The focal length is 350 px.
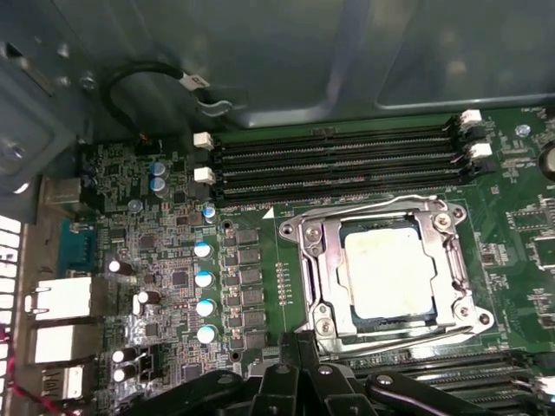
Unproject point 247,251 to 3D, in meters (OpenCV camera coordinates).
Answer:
(-0.015, 0.020, 0.178)

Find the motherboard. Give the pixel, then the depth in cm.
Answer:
[173,286], 17.8 cm

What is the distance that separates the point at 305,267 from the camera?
17.8 centimetres

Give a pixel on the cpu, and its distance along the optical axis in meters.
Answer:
[388, 269], 0.173 meters

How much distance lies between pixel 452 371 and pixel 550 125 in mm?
158

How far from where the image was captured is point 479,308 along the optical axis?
17.4cm

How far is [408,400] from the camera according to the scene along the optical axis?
0.094 metres

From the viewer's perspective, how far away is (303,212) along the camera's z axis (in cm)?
18.8

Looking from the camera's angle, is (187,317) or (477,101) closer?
(187,317)

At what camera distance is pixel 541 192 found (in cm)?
19.4

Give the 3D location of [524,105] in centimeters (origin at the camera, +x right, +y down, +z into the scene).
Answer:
(15.2, -6.6, 20.8)

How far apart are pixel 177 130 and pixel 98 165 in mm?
50

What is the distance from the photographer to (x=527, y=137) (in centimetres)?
20.4

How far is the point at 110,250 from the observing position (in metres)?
0.183

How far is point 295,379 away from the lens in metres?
0.097

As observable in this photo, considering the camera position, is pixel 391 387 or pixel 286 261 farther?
pixel 286 261

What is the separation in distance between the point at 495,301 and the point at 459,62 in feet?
0.403

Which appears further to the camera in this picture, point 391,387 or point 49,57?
point 49,57

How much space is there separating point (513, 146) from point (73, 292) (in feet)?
0.810
